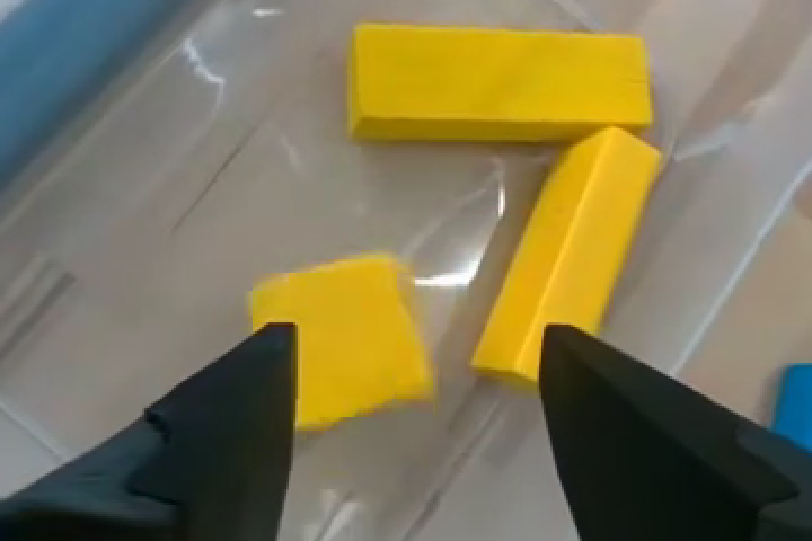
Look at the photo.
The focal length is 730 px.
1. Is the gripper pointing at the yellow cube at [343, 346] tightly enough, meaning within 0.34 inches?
no
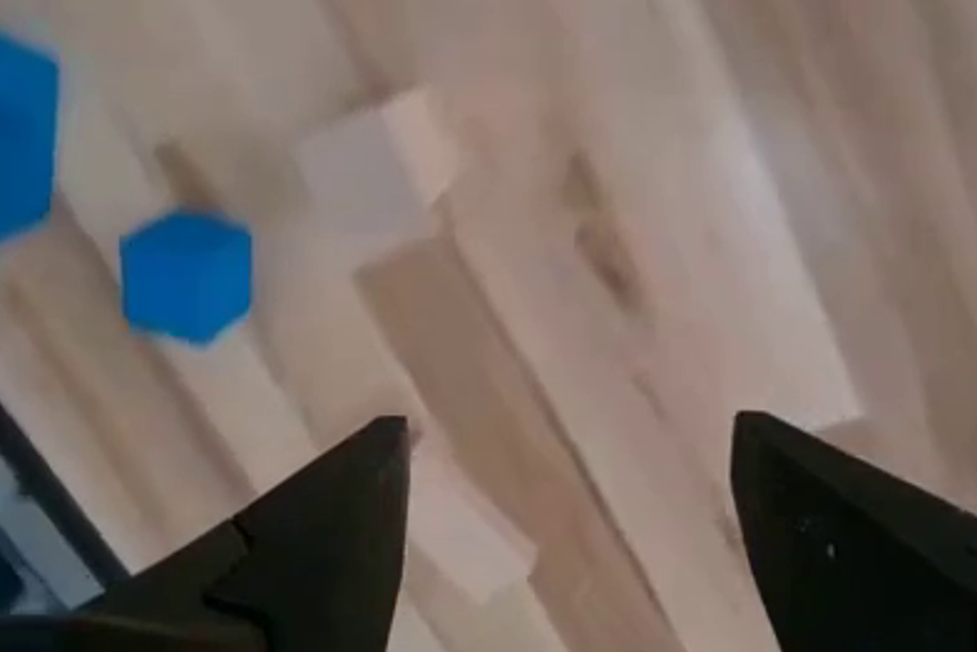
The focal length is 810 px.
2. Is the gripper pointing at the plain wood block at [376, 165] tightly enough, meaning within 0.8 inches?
no
